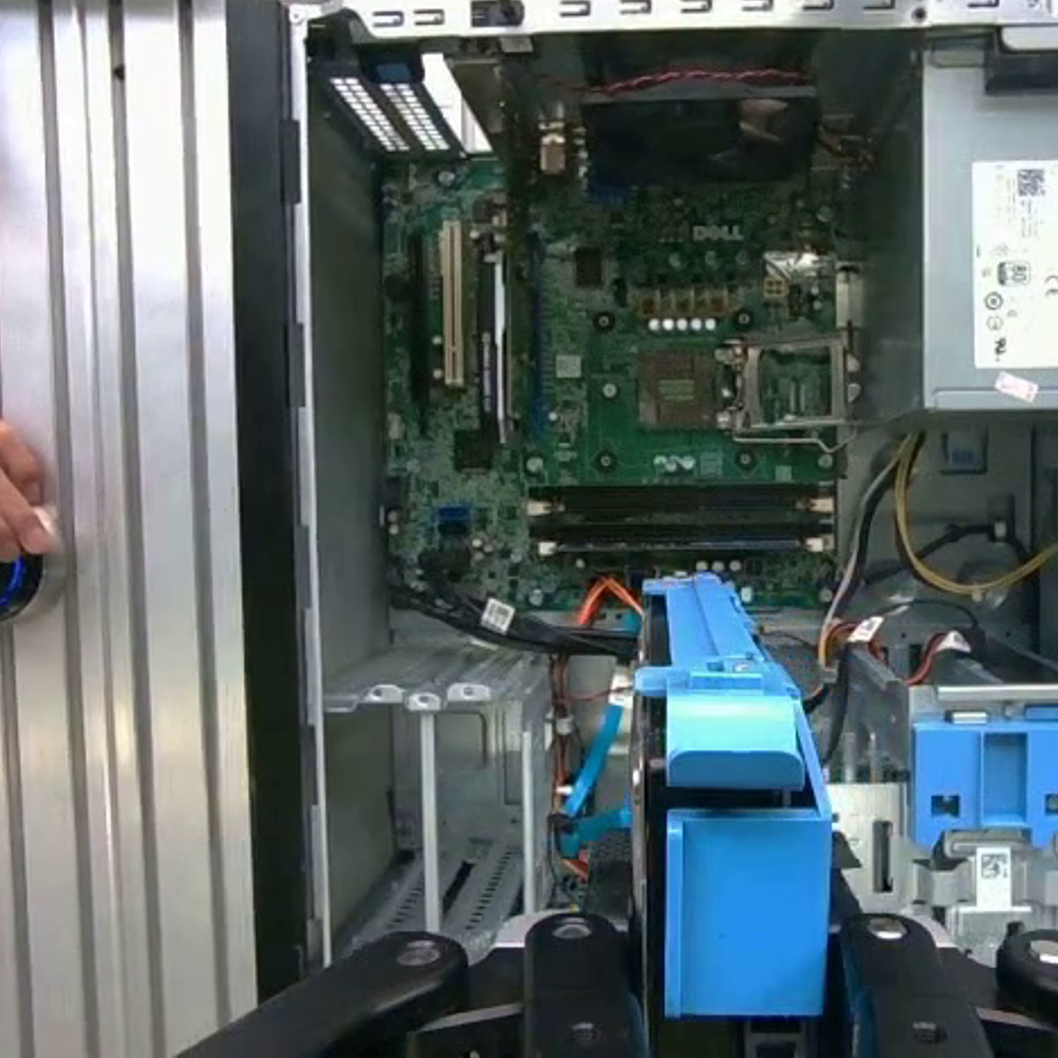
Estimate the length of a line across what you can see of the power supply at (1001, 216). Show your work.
Actual size ≈ 12.1 cm
Edges: (1001, 89), (1001, 410)
Size in the image = 410 - 89 = 321 px
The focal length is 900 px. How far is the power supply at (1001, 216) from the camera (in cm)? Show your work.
Depth = focal length · actual size / size in the image = 900 · 12.1 / 321 = 33.9 cm
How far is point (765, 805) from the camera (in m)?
0.111
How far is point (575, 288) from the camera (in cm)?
48.2
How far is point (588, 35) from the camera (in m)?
0.328
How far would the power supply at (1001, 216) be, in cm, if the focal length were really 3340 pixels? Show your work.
Depth = focal length · actual size / size in the image = 3340 · 12.1 / 321 = 125.9 cm
